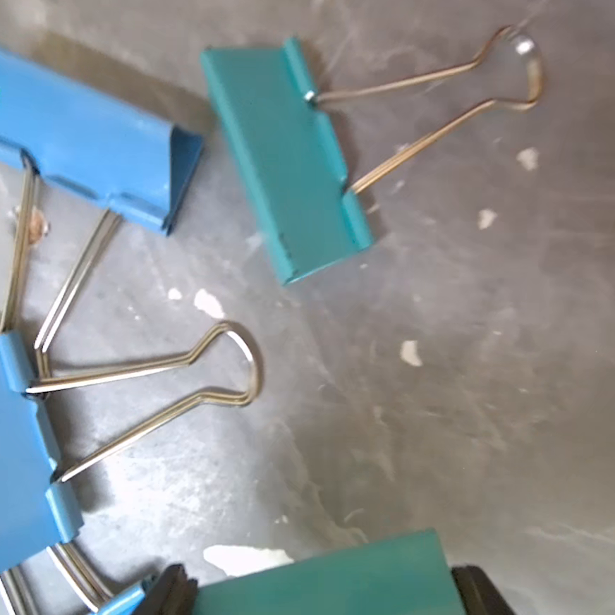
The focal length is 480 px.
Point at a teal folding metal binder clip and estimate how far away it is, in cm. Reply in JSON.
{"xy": [261, 86], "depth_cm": 11.1}
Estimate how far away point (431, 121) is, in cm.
12.3
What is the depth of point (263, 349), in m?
0.127
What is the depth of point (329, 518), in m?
0.128
